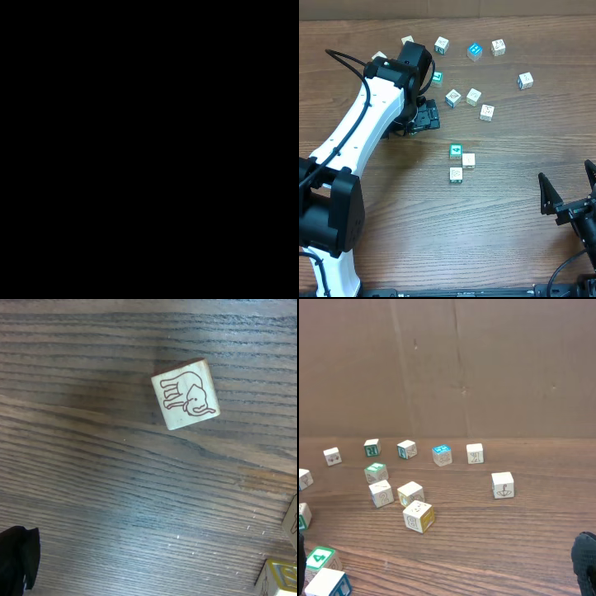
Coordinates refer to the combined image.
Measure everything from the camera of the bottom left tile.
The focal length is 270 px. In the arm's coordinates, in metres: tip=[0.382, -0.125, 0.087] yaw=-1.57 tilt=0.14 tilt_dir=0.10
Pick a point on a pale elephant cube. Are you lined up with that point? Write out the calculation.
Pale elephant cube: pixel (186, 395)
Spot straight below the gripper: (162, 454)
Gap right in the picture ~ 0.012 m
Gap up in the picture ~ 0.044 m
Picture right, in the arm's axes = (cos(yaw), sin(yaw)) = (cos(-1.57), sin(-1.57)) = (0.001, -1.000)
Picture up, in the arm's axes = (-sin(yaw), cos(yaw)) = (1.000, 0.001)
Move = gap right * picture right + gap up * picture up = 0.012 * (0.001, -1.000) + 0.044 * (1.000, 0.001) = (0.044, -0.012) m
Goal = tip + move = (0.382, -0.125) + (0.044, -0.012) = (0.426, -0.137) m
Distance to move = sqrt(0.044**2 + (-0.012)**2) = 0.046 m
Lined up (within 0.02 m)? 0.046 >= 0.02, so no
